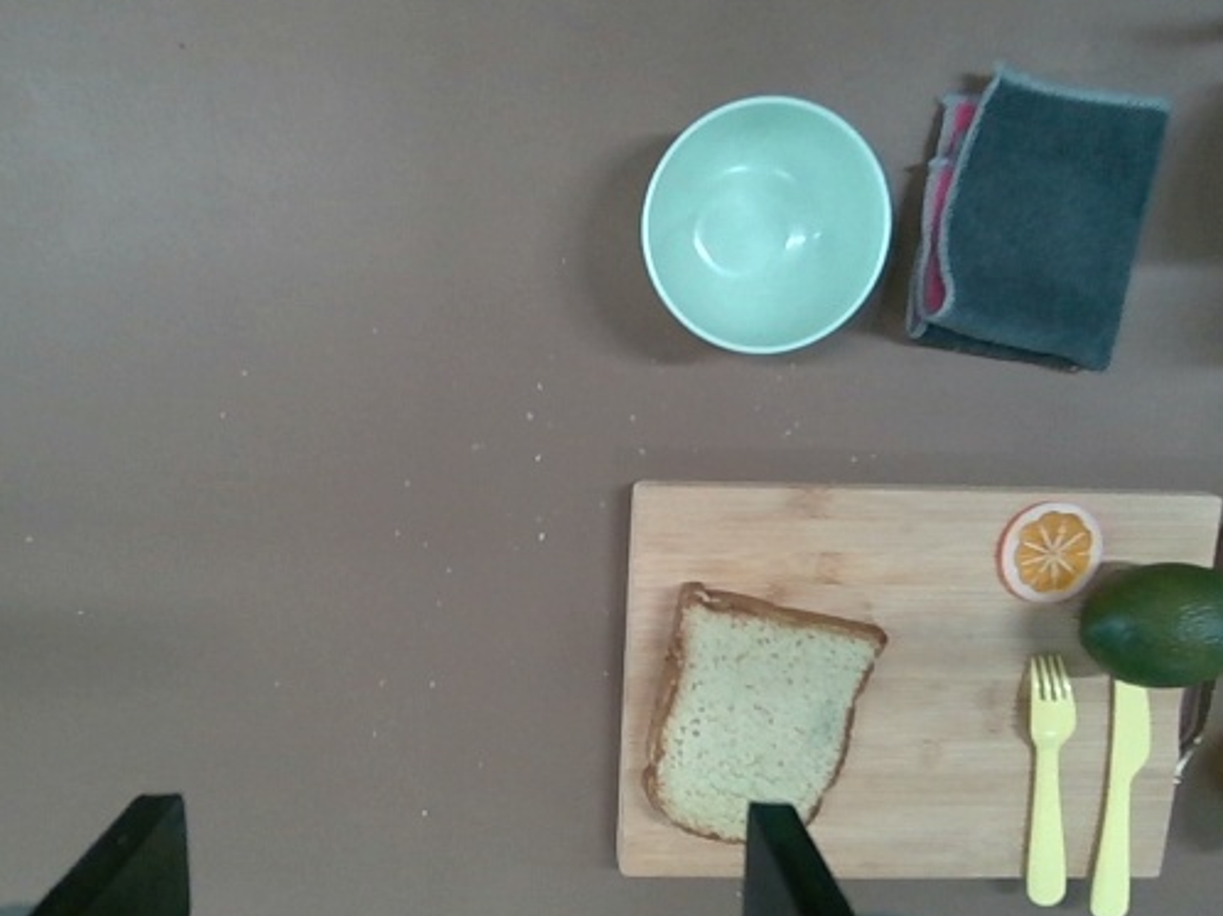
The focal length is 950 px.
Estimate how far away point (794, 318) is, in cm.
48.0
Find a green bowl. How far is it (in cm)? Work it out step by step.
Location: (767, 202)
Endpoints: (766, 97), (766, 352)
Size in the image = 352 - 97 = 255 px
True size ≈ 12.1 cm
Distance from the camera = focal length · true size / size in the image = 950 · 12.1 / 255 = 45.1 cm
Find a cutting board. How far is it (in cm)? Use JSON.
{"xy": [927, 804], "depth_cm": 55.8}
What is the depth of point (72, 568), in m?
0.536
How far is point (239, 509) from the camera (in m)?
0.531
